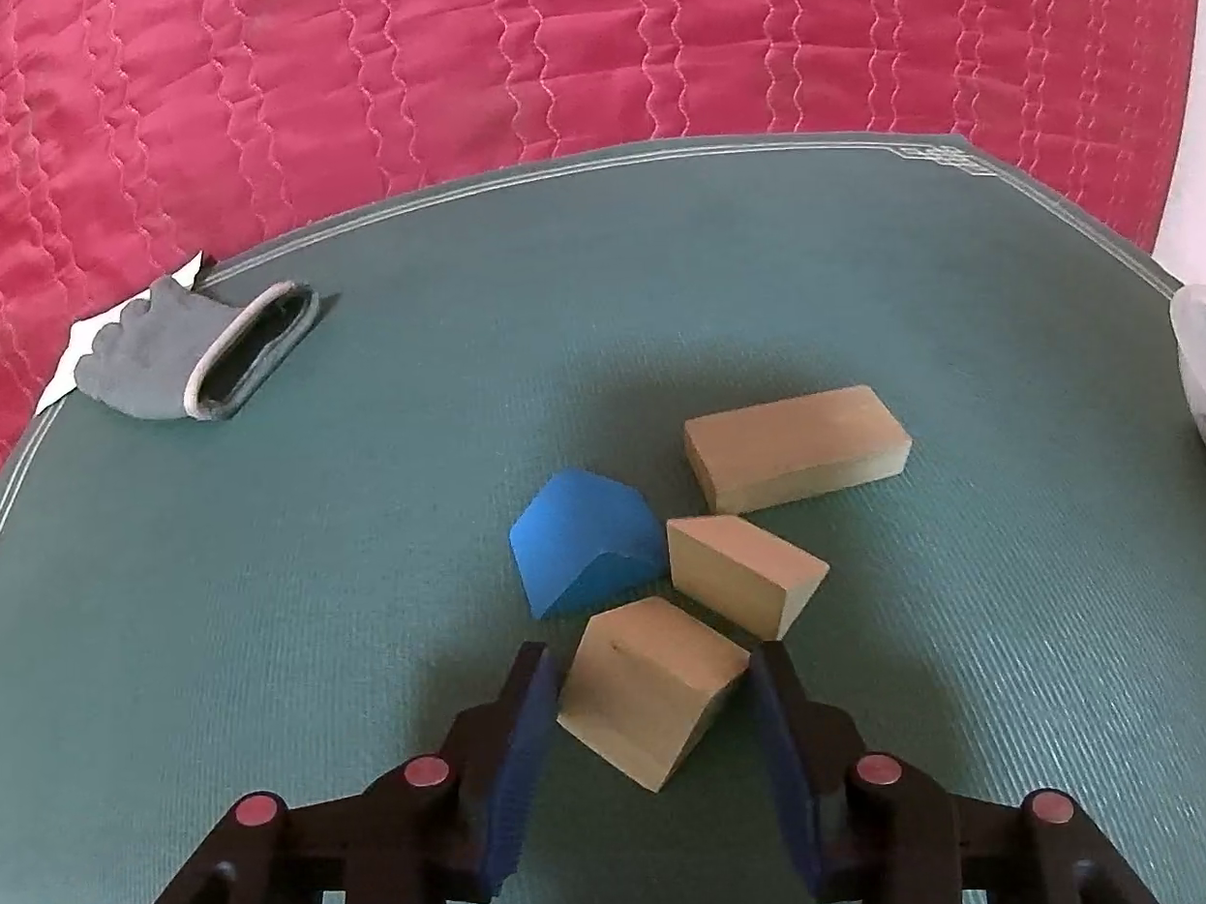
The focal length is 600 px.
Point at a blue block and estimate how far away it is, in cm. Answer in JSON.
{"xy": [587, 539], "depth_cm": 13.6}
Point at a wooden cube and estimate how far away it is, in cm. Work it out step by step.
Position in the image: (651, 675)
Edges: (580, 643), (707, 727)
Size in pixels = √((707 - 580)² + (727 - 643)²) = 152 px
Physical size ≈ 3.1 cm
Distance from the camera = focal length · physical size / size in pixels = 600 · 3.1 / 152 = 12.2 cm
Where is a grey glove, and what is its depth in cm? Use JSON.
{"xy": [178, 355], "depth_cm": 21.5}
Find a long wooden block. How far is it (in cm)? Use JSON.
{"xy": [818, 443], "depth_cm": 15.8}
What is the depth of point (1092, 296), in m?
0.247
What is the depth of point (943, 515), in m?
0.158
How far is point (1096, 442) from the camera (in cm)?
17.6
